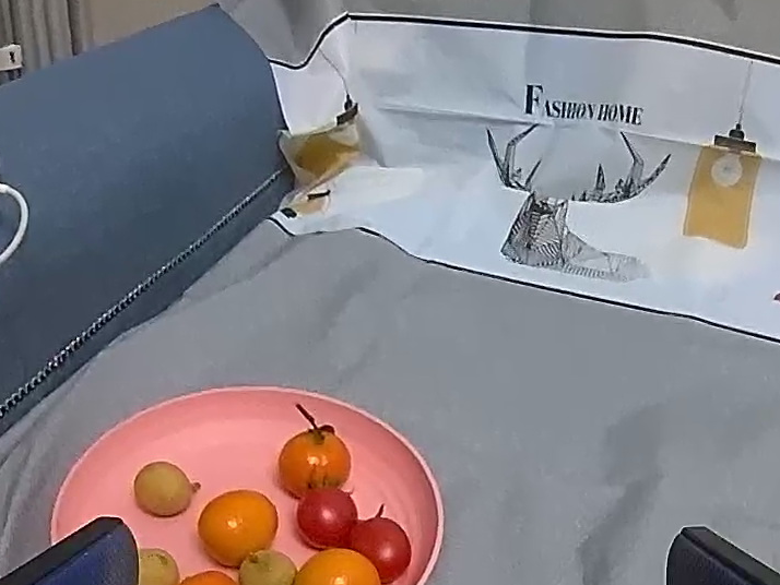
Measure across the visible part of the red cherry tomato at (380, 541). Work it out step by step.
Actual size: about 3.2 cm
Opposite edges: (360, 520), (406, 569)
Size in pixels = sqrt((406 - 360)^2 + (569 - 520)^2) = 67 px
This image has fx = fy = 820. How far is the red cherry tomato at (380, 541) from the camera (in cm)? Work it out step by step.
Depth = focal length * actual size / size in pixels = 820 * 3.2 / 67 = 39.2 cm
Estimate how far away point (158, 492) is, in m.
0.407
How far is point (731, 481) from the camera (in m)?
0.455
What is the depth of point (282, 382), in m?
0.522
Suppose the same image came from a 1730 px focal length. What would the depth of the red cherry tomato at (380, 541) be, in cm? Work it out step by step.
Depth = focal length * actual size / size in pixels = 1730 * 3.2 / 67 = 82.6 cm
